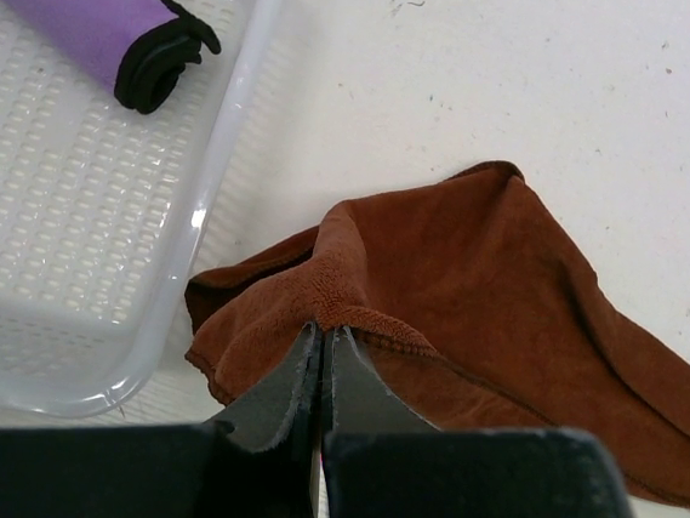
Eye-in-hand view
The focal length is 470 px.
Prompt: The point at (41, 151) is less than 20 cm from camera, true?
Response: No

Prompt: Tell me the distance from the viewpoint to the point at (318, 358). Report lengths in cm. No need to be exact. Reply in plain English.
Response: 12 cm.

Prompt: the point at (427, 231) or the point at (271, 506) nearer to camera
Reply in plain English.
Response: The point at (271, 506).

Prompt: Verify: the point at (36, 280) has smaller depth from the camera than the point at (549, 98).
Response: Yes

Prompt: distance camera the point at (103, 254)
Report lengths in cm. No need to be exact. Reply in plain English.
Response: The camera is 33 cm from the point at (103, 254).

